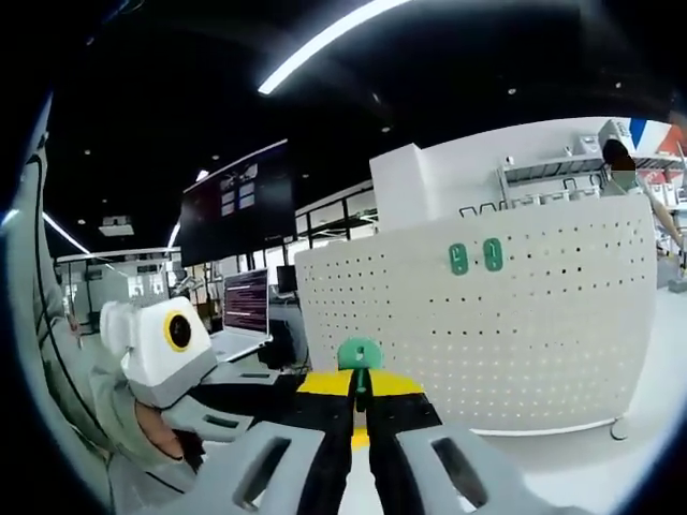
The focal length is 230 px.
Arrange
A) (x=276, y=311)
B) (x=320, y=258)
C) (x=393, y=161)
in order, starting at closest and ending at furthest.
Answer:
(x=320, y=258) < (x=276, y=311) < (x=393, y=161)

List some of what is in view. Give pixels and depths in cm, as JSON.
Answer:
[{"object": "monitor", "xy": [249, 306], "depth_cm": 76.1}, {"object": "green hook assembly", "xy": [360, 353], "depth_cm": 12.1}, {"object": "white pegboard mounting plate", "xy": [537, 322], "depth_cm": 22.8}, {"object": "dark wall screen", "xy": [236, 220], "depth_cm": 69.3}]

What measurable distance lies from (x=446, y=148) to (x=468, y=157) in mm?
335

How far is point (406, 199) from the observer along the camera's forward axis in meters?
2.723

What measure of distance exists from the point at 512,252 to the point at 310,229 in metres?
4.807

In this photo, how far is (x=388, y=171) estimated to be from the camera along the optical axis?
2.862 m

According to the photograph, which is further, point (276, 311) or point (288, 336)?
point (276, 311)

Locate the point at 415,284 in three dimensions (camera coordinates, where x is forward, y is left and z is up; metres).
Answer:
(0.343, -0.094, -0.033)

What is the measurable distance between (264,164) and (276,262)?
543.2 centimetres

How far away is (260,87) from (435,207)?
7.638 feet

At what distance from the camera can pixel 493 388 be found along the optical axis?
0.872ft

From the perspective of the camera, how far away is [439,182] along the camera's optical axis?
264.5cm

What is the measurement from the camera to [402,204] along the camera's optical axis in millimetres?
2766

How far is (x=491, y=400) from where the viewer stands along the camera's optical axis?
0.266 m

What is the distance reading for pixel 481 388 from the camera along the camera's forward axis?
278 millimetres

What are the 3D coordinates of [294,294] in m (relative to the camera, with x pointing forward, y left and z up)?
(2.850, 0.781, -0.400)

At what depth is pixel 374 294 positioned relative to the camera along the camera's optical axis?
393 millimetres

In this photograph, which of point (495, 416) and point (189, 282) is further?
point (189, 282)
